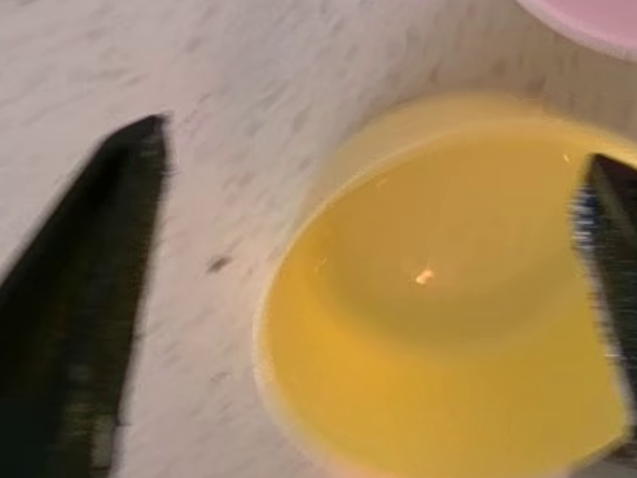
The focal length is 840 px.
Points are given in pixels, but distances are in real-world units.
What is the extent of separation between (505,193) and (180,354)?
0.381ft

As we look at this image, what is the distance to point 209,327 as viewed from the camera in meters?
0.271

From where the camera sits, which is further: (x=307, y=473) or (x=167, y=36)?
(x=307, y=473)

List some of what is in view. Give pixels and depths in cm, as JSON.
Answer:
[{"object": "yellow bowl", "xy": [438, 301], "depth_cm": 25.6}]

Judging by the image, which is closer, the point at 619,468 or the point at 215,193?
the point at 215,193

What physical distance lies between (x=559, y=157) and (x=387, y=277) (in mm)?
60

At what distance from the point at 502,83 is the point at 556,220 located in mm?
45

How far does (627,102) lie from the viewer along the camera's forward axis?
23.6cm

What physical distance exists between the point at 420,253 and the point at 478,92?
5.1 cm

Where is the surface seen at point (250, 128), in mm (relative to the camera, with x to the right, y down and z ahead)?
(-19, -31, 231)

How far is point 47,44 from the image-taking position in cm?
21.4

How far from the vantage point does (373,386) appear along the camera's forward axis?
253 millimetres

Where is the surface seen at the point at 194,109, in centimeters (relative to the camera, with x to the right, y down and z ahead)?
(-3.4, -3.5, 22.6)

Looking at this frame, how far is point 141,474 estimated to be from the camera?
30.8 cm

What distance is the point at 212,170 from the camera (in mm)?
237

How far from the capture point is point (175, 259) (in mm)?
254

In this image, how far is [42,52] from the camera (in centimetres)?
21.5
